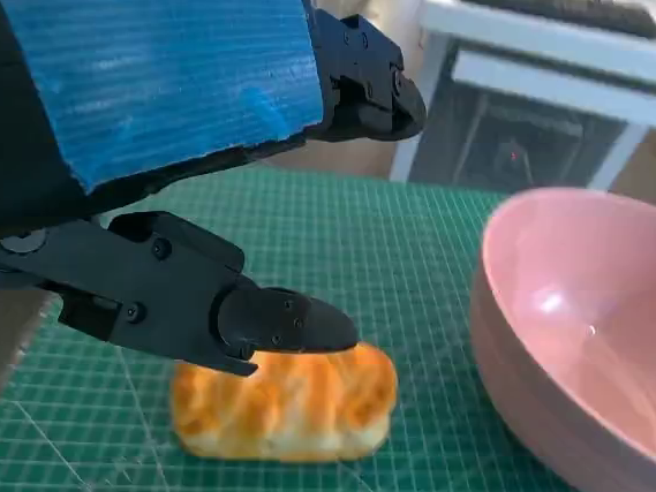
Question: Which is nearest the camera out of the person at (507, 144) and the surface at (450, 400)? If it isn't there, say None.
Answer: None

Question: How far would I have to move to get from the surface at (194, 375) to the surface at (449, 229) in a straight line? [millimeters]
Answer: 300

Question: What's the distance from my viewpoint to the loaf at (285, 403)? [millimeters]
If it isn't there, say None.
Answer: 218

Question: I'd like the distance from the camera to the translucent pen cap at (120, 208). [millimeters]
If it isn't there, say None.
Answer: None

